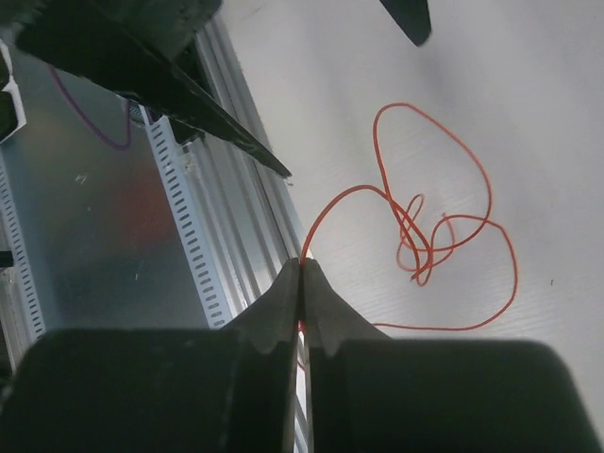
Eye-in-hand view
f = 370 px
which one closer to camera, the point at 417,283 or the point at 285,112? -> The point at 417,283.
Give me the range from the camera to the point at 553,143. I need it in cm. -> 31.2 cm.
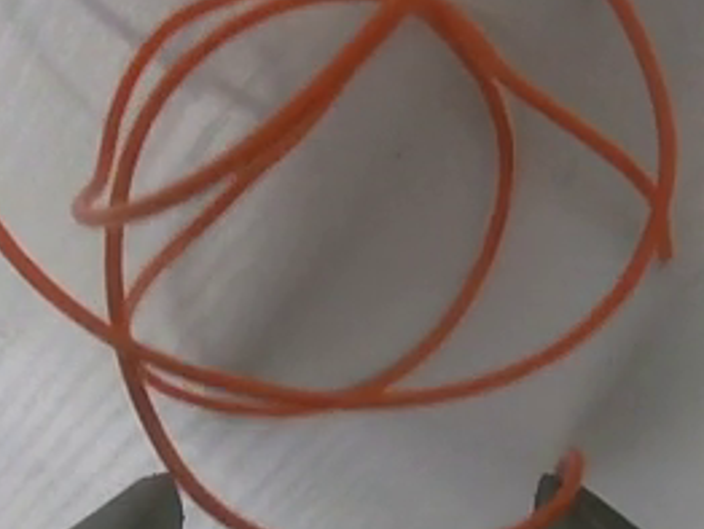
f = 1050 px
Give me the range from the camera to the point at 22,57. I need it in cm. -> 14.3 cm.
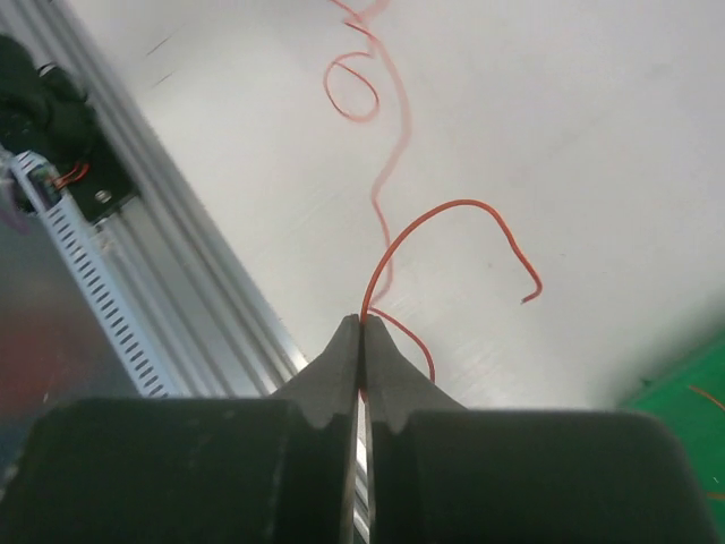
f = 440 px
Give me the range from the camera to the point at 114,367. I need it in cm. -> 47.1 cm.
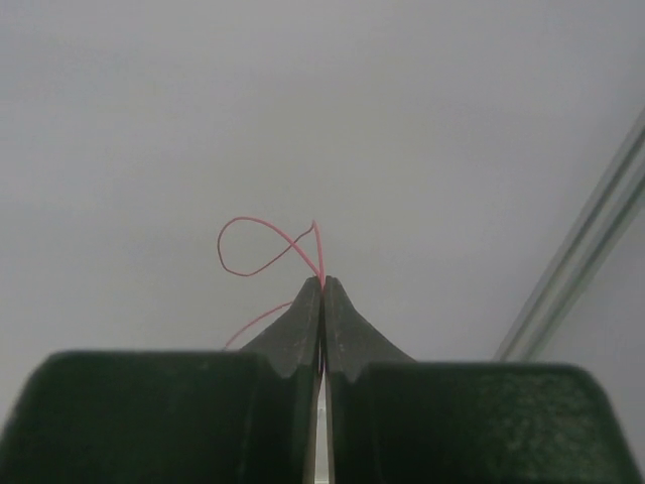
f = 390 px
Give me the range from the camera to the point at 6,126. I need it in cm. -> 32.4 cm.
